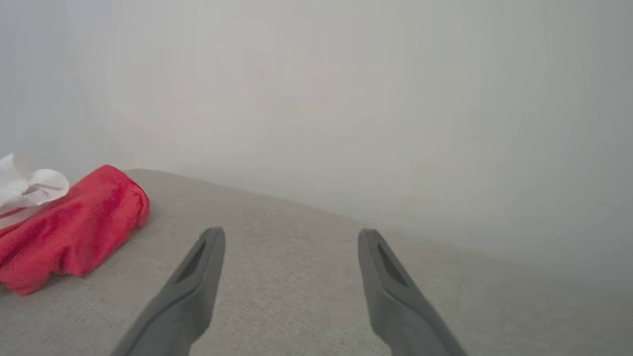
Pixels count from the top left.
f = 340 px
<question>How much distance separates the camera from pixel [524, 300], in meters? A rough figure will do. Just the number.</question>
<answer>0.27</answer>
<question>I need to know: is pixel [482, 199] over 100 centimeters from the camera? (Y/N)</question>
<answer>N</answer>
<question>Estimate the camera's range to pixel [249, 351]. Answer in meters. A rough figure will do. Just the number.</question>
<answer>0.23</answer>
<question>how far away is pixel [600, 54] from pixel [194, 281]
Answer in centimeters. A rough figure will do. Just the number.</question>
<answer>45</answer>
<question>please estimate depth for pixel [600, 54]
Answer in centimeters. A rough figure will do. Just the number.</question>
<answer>37</answer>
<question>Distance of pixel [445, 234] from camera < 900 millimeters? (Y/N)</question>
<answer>Y</answer>
